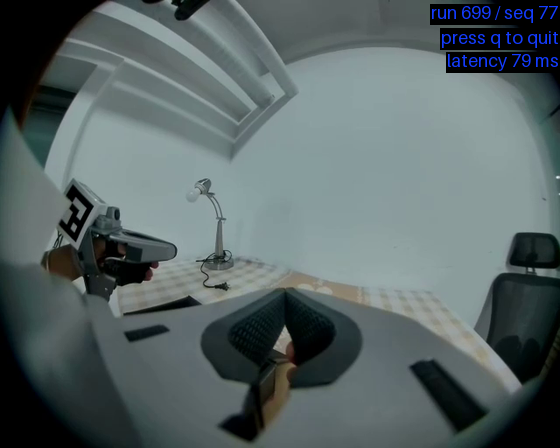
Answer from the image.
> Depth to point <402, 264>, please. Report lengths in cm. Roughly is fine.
approximately 41 cm
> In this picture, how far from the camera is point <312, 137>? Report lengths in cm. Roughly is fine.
approximately 62 cm
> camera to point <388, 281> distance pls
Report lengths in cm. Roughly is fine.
approximately 43 cm
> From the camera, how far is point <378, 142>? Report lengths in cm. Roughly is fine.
approximately 46 cm
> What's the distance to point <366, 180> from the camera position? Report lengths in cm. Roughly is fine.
approximately 49 cm
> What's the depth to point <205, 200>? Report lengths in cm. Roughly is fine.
approximately 78 cm
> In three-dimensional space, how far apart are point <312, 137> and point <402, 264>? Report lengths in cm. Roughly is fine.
approximately 73 cm
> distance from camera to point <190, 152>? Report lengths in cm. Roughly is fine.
approximately 66 cm
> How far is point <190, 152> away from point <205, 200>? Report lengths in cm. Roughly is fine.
approximately 32 cm
